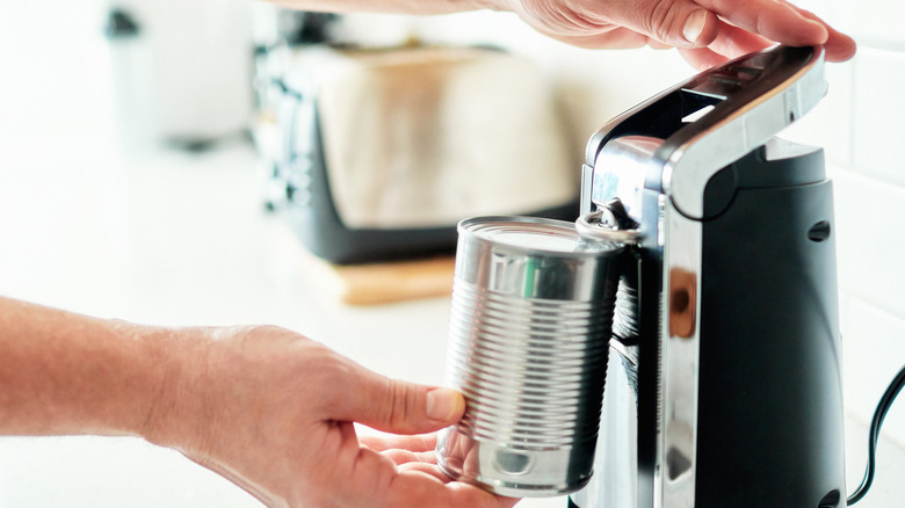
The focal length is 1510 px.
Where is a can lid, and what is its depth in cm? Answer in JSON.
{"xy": [533, 234], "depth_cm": 69.8}
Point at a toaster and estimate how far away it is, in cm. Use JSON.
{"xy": [413, 146], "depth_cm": 132.4}
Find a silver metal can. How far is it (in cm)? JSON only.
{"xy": [527, 354], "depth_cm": 63.7}
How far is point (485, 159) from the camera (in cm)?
132.9
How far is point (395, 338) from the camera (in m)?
1.186
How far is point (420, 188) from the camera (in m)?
1.322
